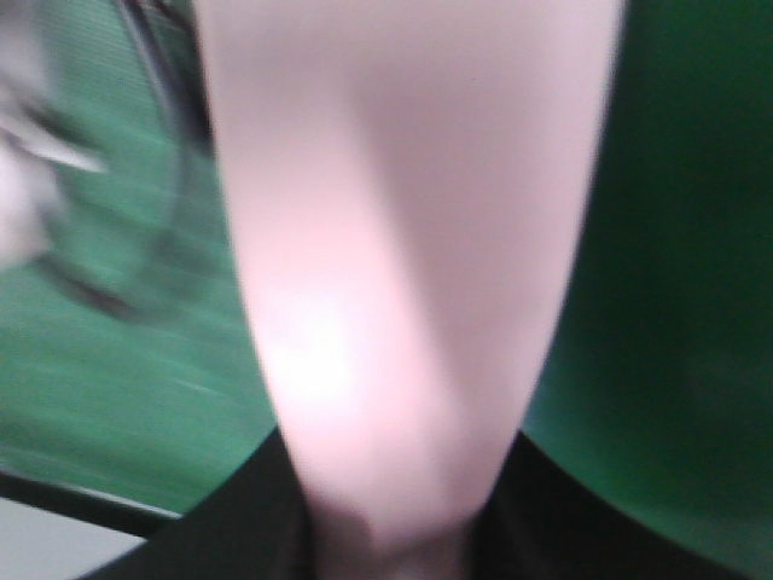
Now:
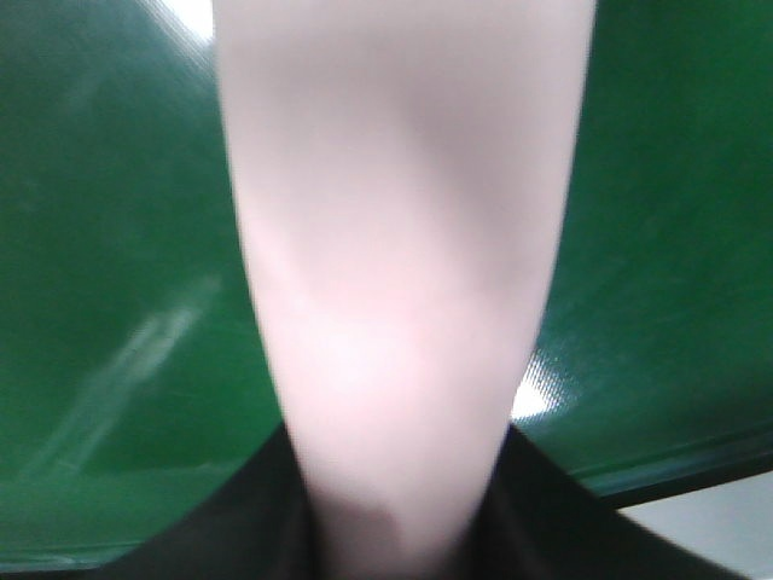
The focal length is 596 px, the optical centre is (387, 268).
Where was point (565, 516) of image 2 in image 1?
on the gripper
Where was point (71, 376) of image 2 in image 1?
[685, 426]
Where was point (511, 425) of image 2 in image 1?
on the gripper
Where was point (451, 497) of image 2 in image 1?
moved
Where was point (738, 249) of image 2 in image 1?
out of view
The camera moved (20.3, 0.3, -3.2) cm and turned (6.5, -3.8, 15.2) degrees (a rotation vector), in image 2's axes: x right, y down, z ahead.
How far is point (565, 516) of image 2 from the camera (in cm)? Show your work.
Same point in image 1: it moves with the camera, so can't triangulate
Depth by eye ≈ 7.1 cm
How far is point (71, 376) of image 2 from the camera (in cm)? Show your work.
Same point in image 1: (685, 426)
Lens distortion: small
Without the rotation = (685, 426) rotated by (-6.5, 3.8, -15.2) degrees = (789, 411)
Disparity in x = 789 - 71 = 718 px
Pixels from centre = 789 - 387 = 402 px
Depth = (focal length × move right - pixels from centre × move ahead) / disparity = (596 × 20.3 - 402 × (-3.2)) / 718 = (12098.8 - (-1286.4)) / 718 = 13385.2 / 718 = 18.6 cm
